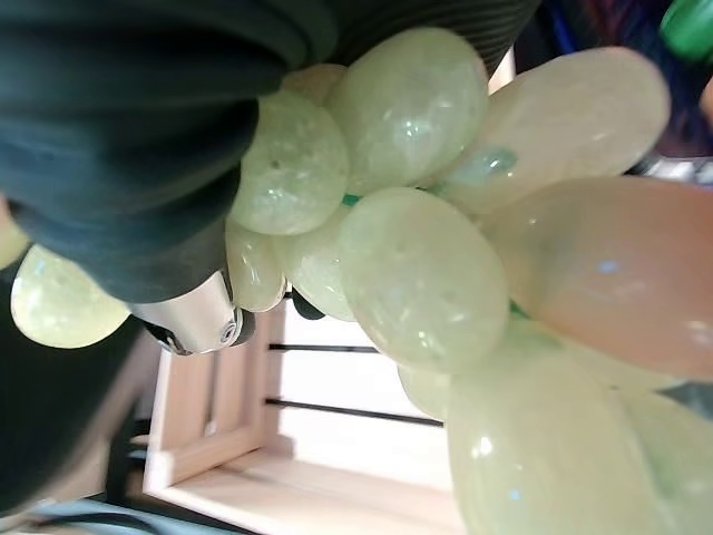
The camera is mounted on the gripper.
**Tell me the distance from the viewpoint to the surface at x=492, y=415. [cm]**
It's about 6.1 centimetres away.

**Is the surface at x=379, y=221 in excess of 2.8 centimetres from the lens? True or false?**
True.

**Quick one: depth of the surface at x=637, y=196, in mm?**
Around 65 millimetres.

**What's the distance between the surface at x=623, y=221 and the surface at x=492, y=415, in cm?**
approx 4.2 centimetres

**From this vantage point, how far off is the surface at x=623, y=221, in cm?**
The depth is 6.3 centimetres.

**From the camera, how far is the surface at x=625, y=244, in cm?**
Roughly 6.1 centimetres.

